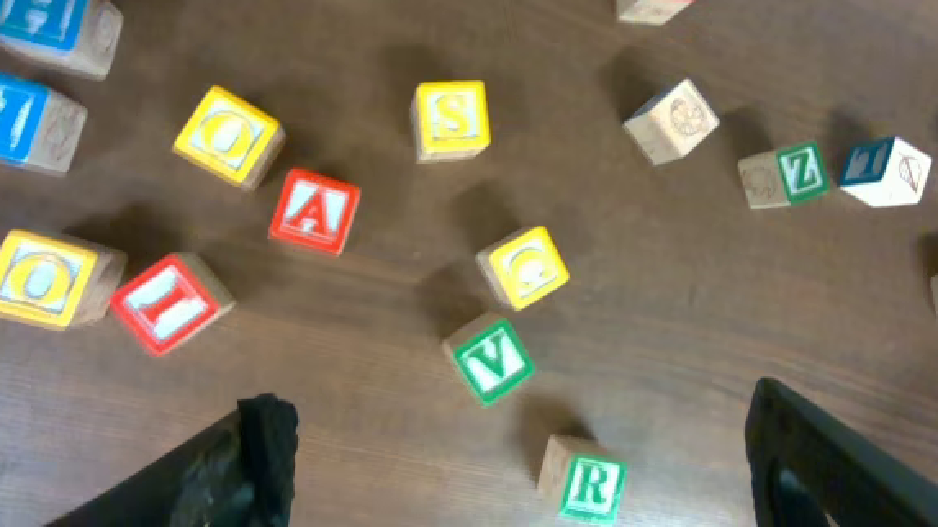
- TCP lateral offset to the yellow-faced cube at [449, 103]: left by 2.4 cm
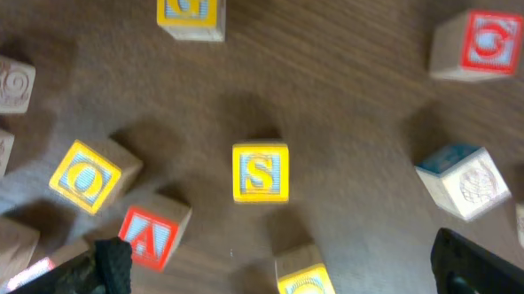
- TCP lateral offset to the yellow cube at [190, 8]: left by 4.2 cm
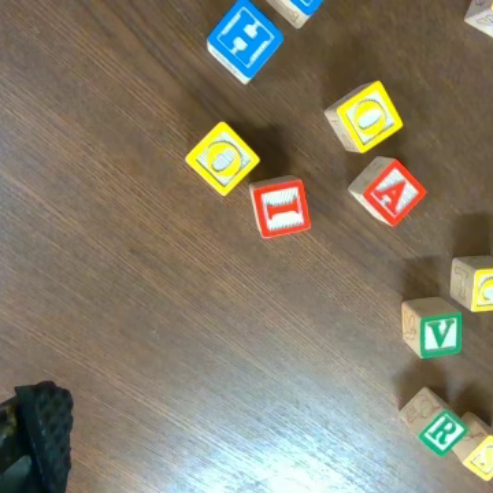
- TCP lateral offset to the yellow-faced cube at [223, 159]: left by 3.6 cm
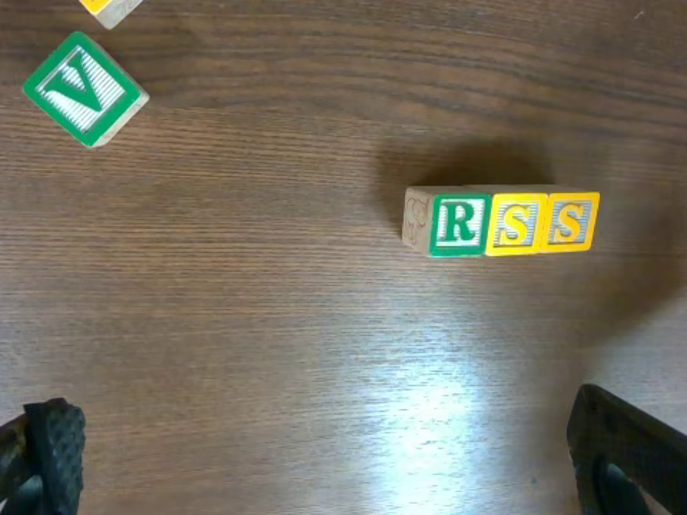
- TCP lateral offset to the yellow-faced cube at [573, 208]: right by 13.1 cm
